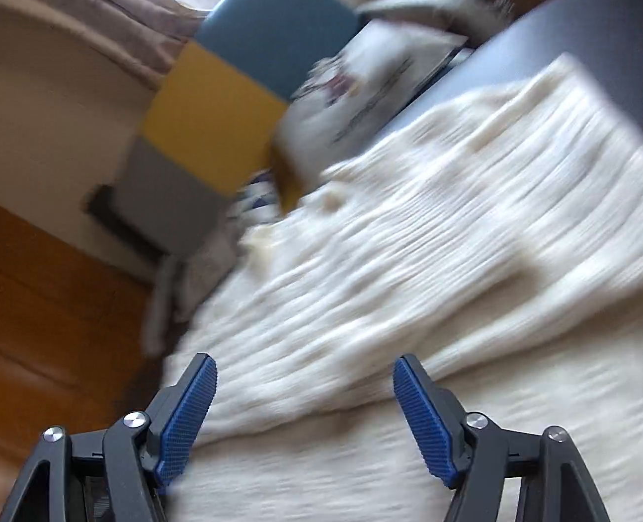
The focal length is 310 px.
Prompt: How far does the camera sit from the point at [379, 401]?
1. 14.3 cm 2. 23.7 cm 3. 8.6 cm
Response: 1

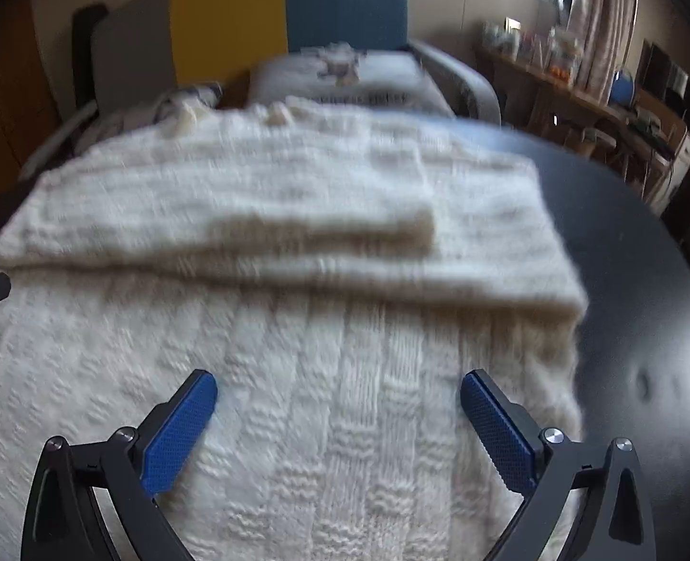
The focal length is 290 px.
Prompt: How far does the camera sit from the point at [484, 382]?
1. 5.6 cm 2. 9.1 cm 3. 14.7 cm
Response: 2

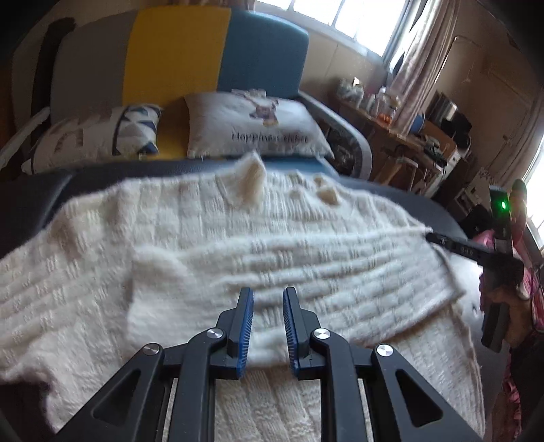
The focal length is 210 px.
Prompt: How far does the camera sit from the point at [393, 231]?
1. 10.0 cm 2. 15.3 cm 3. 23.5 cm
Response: 3

